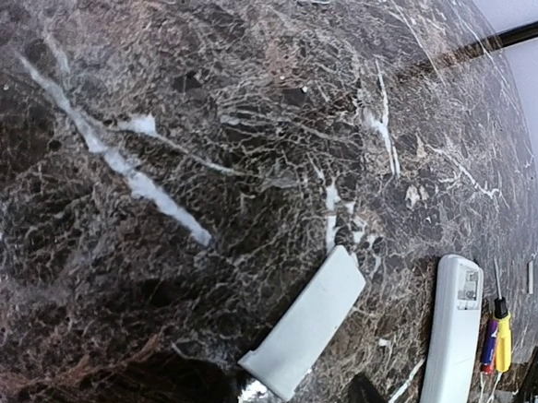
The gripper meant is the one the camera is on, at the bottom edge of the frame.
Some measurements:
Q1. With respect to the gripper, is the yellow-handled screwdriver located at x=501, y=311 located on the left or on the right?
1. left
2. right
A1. 2

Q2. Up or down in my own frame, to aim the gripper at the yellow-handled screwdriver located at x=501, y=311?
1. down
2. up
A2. 1

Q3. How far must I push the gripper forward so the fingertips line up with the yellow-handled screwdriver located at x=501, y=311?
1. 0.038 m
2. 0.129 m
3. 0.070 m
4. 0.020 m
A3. 2

